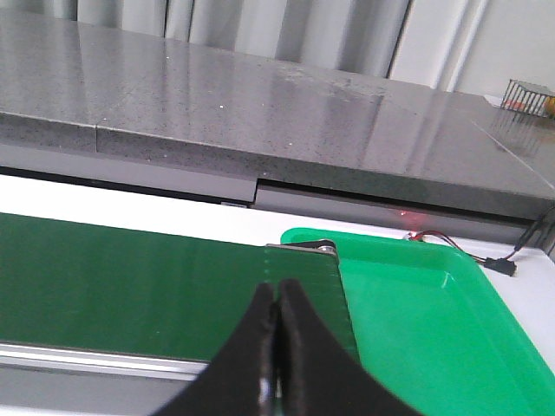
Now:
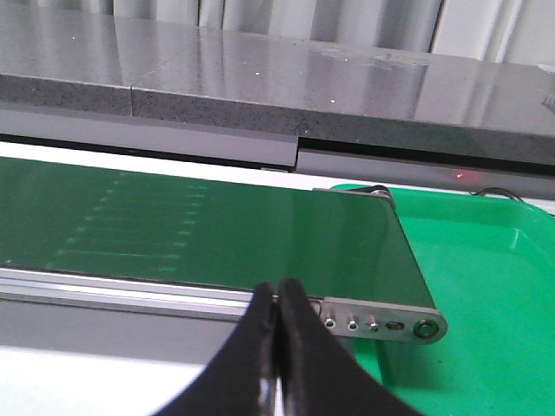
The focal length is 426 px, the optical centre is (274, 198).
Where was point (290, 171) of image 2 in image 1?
[248, 206]
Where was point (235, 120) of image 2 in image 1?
[197, 160]
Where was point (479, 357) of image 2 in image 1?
hidden
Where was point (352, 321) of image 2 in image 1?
hidden
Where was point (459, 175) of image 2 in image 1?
[401, 216]
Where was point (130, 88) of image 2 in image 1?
[95, 127]
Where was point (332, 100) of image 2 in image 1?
[290, 143]
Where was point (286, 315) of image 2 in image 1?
on the gripper
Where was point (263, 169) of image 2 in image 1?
[223, 204]
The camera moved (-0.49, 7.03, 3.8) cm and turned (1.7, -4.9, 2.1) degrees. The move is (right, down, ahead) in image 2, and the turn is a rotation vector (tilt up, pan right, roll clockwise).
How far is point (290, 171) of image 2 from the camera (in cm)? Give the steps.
Match in image 1: (248, 206)
Lens distortion: small
Corrected for the turn = (248, 206) rotated by (-1.7, 4.9, -2.1) degrees = (285, 219)
Parallax in y = 219 - 171 = 48 px
Pixels from centre = 219 - 198 = 21 px
Depth = (focal length * move down - pixels from centre * move ahead) / parallax = (426 * 7.03 - 21 * 3.8) / 48 = (2994.78 - 79.8) / 48 = 2914.98 / 48 = 60.7 cm
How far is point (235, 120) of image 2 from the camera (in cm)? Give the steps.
Match in image 1: (197, 160)
Lens distortion: small
Corrected for the turn = (197, 160) rotated by (-1.7, 4.9, -2.1) degrees = (233, 175)
Parallax in y = 175 - 120 = 55 px
Pixels from centre = 175 - 198 = -23 px
Depth = (focal length * move down - pixels from centre * move ahead) / parallax = (426 * 7.03 - (-23) * 3.8) / 55 = (2994.78 - (-87.4)) / 55 = 3082.18 / 55 = 56.0 cm
